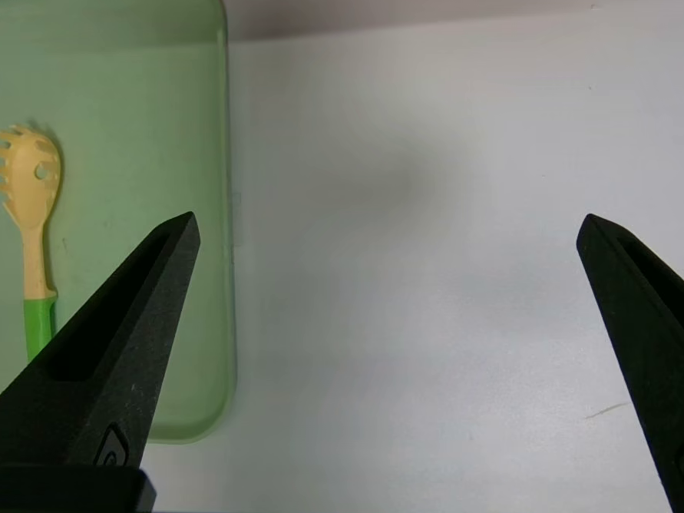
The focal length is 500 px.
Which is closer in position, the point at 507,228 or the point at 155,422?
the point at 507,228

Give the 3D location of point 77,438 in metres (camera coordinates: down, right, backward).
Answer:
(0.023, -0.034, -0.064)

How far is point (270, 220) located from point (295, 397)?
101 millimetres

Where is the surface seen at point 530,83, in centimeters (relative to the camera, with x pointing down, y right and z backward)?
(-9.1, 9.9, -26.0)

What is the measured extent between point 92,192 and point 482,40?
0.782ft

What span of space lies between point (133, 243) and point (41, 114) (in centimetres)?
9.8

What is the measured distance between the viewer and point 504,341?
0.868 feet

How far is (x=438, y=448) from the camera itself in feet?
0.89

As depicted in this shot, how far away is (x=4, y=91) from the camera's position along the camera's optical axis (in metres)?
0.30

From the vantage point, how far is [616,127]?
0.25 m

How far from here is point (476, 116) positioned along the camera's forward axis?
0.868ft

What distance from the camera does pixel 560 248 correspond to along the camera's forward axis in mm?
259

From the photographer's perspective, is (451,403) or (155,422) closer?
(451,403)

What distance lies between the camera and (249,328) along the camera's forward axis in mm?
285

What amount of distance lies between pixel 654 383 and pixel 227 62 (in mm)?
267

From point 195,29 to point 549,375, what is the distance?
0.27 m

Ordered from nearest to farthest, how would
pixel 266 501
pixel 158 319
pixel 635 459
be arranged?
pixel 158 319, pixel 635 459, pixel 266 501

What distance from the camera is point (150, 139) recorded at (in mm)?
289

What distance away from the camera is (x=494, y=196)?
264mm

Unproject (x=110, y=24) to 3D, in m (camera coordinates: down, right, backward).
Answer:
(-0.137, -0.137, -0.291)

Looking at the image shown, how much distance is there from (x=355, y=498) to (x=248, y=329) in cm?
11.2

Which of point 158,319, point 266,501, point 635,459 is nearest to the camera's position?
point 158,319
